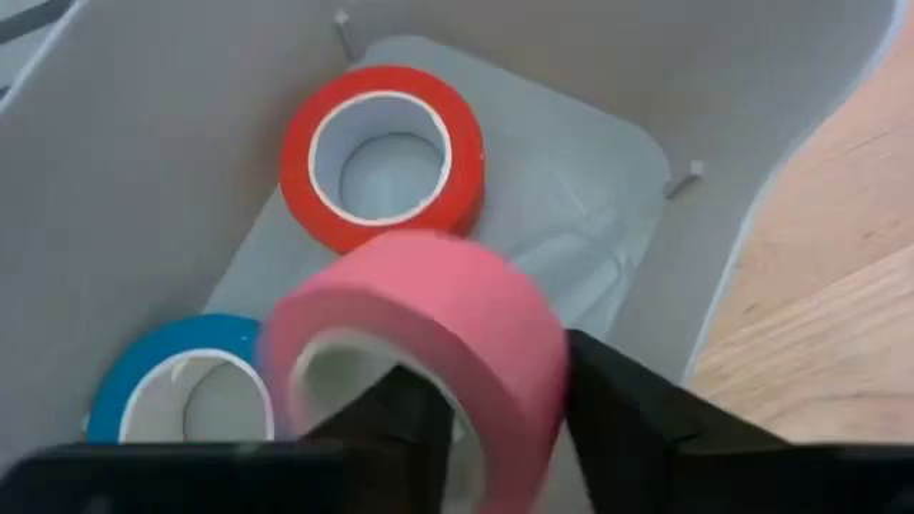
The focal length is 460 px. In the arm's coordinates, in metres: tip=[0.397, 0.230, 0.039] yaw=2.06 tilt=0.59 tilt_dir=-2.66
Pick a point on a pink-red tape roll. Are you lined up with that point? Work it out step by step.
Pink-red tape roll: at (430, 343)
Going straight down, the gripper lands at: (503, 342)
Gap right in the picture ≈ -0.014 m
Gap up in the picture ≈ -0.003 m
Picture right, in the arm's axes = (cos(yaw), sin(yaw)) = (cos(2.06), sin(2.06)) = (-0.470, 0.883)
Picture up, in the arm's axes = (-sin(yaw), cos(yaw)) = (-0.883, -0.470)
Move = gap right · picture right + gap up · picture up = -0.014 · (-0.470, 0.883) + (-0.003) · (-0.883, -0.470) = (0.009, -0.011) m
Goal = tip + move = (0.397, 0.230) + (0.009, -0.011) = (0.406, 0.219) m
Length of the move = √(0.009² + (-0.011)²) = 0.014 m
Lined up (within 0.02 m)? 0.014 < 0.02, so yes
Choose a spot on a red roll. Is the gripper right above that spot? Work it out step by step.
Red roll: at (383, 149)
Going straight down, the gripper lands at: (503, 342)
Gap right in the picture ≈ -0.035 m
Gap up in the picture ≈ 0.066 m
Picture right, in the arm's axes = (cos(yaw), sin(yaw)) = (cos(2.06), sin(2.06)) = (-0.470, 0.883)
Picture up, in the arm's axes = (-sin(yaw), cos(yaw)) = (-0.883, -0.470)
Move = gap right · picture right + gap up · picture up = -0.035 · (-0.470, 0.883) + 0.066 · (-0.883, -0.470) = (-0.042, -0.062) m
Goal = tip + move = (0.397, 0.230) + (-0.042, -0.062) = (0.355, 0.168) m
Length of the move = √((-0.042)² + (-0.062)²) = 0.075 m
Lined up (within 0.02 m)? 0.075 ≥ 0.02, so no
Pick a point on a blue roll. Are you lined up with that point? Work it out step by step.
Blue roll: at (173, 386)
Going straight down, the gripper lands at: (503, 342)
Gap right in the picture ≈ -0.096 m
Gap up in the picture ≈ -0.010 m
Picture right, in the arm's axes = (cos(yaw), sin(yaw)) = (cos(2.06), sin(2.06)) = (-0.470, 0.883)
Picture up, in the arm's axes = (-sin(yaw), cos(yaw)) = (-0.883, -0.470)
Move = gap right · picture right + gap up · picture up = -0.096 · (-0.470, 0.883) + (-0.010) · (-0.883, -0.470) = (0.054, -0.080) m
Goal = tip + move = (0.397, 0.230) + (0.054, -0.080) = (0.451, 0.150) m
Length of the move = √(0.054² + (-0.080)²) = 0.097 m
Lined up (within 0.02 m)? 0.097 ≥ 0.02, so no
